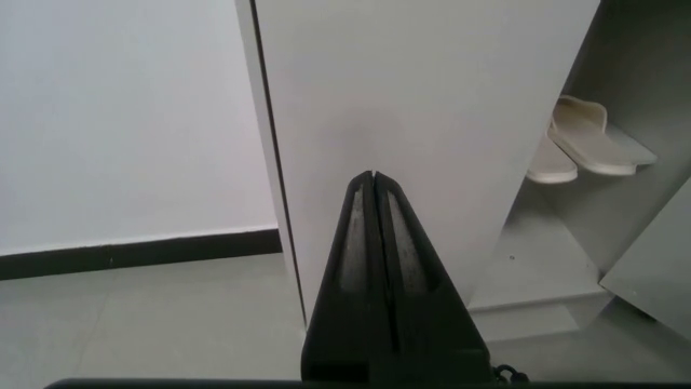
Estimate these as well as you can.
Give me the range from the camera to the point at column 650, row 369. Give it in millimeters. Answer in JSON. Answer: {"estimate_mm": 618}
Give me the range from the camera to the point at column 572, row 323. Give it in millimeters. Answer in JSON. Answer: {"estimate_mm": 648}
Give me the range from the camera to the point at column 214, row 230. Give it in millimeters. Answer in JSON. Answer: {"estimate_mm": 719}
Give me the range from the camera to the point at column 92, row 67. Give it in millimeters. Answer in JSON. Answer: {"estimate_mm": 493}
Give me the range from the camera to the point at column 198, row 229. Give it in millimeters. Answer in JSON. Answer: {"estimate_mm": 712}
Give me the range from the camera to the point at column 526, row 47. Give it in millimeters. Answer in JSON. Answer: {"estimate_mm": 257}
